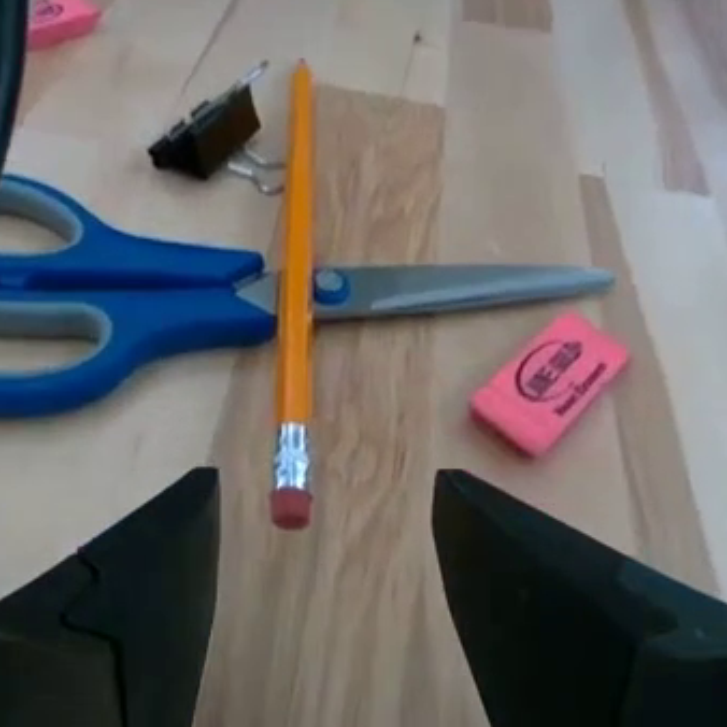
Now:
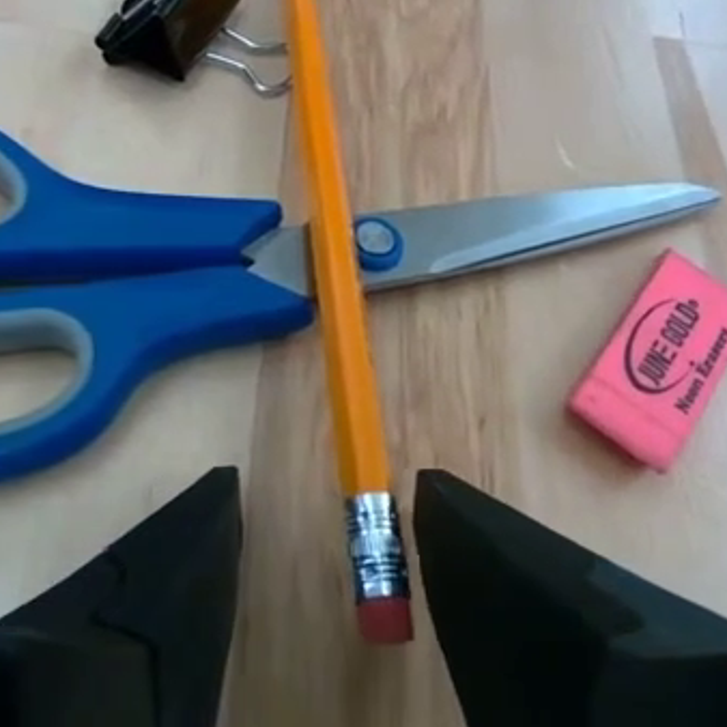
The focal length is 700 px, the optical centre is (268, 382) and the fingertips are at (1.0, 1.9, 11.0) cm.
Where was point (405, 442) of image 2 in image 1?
[338, 422]
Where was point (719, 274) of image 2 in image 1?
[609, 331]
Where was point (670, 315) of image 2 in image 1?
[557, 351]
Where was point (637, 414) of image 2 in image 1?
[523, 414]
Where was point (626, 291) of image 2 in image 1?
[528, 336]
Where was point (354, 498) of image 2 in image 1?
[281, 426]
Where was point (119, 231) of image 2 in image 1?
[143, 262]
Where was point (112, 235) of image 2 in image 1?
[138, 264]
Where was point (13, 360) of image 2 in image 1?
[53, 342]
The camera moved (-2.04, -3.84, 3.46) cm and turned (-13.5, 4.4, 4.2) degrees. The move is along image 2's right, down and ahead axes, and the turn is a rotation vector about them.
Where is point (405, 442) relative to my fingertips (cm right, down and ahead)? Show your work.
In image 1: (338, 422)
Lens distortion: small
Without the rotation = (338, 422) rotated by (13.5, -4.4, -4.2) degrees = (281, 253)
Shift in y = 253 − 442 = -189 px
Pixels from centre = 253 − 382 = -129 px
Depth = (focal length × move down − pixels from centre × move ahead) / shift = (700 × (-3.84) − (-129) × 3.46) / (-189) = (-2688 − (-446.34)) / (-189) = -2241.66 / (-189) = 11.9 cm
Right of the camera = (x − centre x) × depth / focal length = (405 − 268) × 11.9 / 700 = 2.3 cm
Down from the camera = (y − centre y) × depth / focal length = (442 − 382) × 11.9 / 700 = 1.0 cm
Offset = (right, down, depth) − fingertips = (2.3, 1.0, 11.9) − (1.0, 1.9, 11.0) = (1.3, -0.9, 0.9) cm
Would closing now pinch that exact spot? maybe
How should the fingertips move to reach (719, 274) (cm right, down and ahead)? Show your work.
In image 1: (609, 331)
Lens distortion: small
Without the rotation = (609, 331) rotated by (13.5, -4.4, -4.2) degrees = (549, 140)
Shift in x = 549 − 719 = -170 px
Pixels from centre = 549 − 268 = 281 px
Depth = (focal length × move right − pixels from centre × move ahead) / shift = (700 × (-2.04) − 281 × 3.46) / (-170) = (-1428 − 972.26) / (-170) = -2400.26 / (-170) = 14.1 cm
Right of the camera = (x − centre x) × depth / focal length = (719 − 268) × 14.1 / 700 = 9.1 cm
Down from the camera = (y − centre y) × depth / focal length = (274 − 382) × 14.1 / 700 = -2.2 cm
Offset = (right, down, depth) − fingertips = (9.1, -2.2, 14.1) − (1.0, 1.9, 11.0) = (8.1, -4.1, 3.1) cm
Would closing now pinch that exact spot? no
